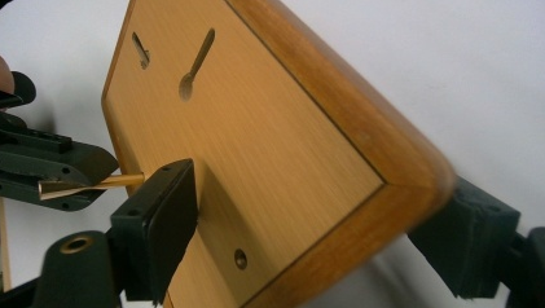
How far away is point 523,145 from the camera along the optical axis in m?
0.119

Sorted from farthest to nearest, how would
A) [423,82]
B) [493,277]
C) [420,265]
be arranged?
1. [423,82]
2. [420,265]
3. [493,277]

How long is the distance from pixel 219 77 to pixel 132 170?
8.9 cm

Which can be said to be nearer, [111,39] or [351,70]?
[351,70]

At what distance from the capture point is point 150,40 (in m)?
0.147

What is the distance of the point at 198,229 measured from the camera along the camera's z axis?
103mm

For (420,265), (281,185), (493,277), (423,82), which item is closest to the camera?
(493,277)

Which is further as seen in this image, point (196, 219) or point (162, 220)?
point (196, 219)

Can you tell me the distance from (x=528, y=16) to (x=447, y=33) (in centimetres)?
3.5

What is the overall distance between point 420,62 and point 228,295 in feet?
0.476

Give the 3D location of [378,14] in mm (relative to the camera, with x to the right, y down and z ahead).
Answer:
(63, -83, 166)

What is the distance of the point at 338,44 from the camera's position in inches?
6.59

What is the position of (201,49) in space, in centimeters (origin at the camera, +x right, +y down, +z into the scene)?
(-3.0, -4.4, 11.9)

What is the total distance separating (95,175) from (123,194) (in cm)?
5.9

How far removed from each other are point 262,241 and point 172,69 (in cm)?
9.0

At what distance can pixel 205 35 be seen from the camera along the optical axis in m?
0.117

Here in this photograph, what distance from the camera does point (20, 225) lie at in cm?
19.3

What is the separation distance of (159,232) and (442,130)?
0.128 meters

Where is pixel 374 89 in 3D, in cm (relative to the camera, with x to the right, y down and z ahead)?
(5.4, -3.4, 14.7)

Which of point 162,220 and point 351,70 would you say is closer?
point 162,220

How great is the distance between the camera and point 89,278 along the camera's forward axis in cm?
5.1

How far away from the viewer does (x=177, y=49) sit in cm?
13.0

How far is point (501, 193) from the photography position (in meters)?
0.115
